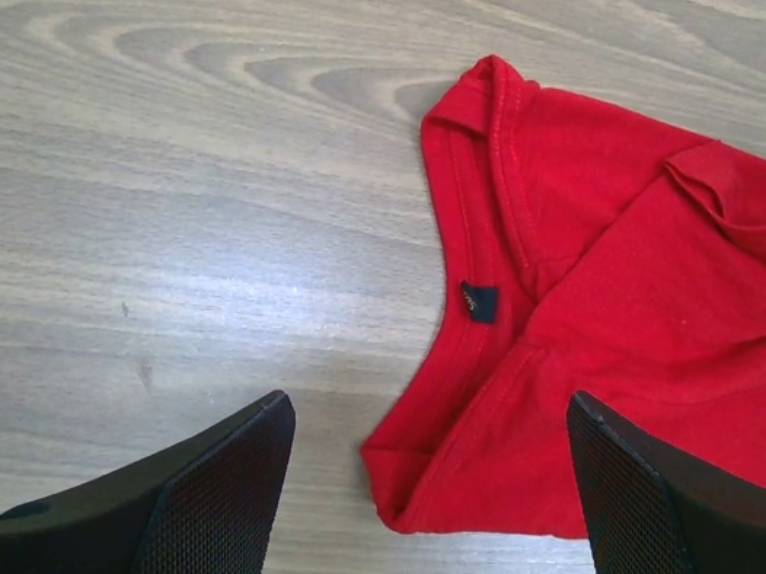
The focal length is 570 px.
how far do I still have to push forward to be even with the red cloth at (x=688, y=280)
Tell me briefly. Still 4.3 inches.
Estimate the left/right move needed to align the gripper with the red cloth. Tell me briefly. I'd say 4.6 inches to the right.
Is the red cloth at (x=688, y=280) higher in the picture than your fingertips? Yes.
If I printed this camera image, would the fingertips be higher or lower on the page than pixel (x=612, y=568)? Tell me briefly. The fingertips are higher in the camera image.
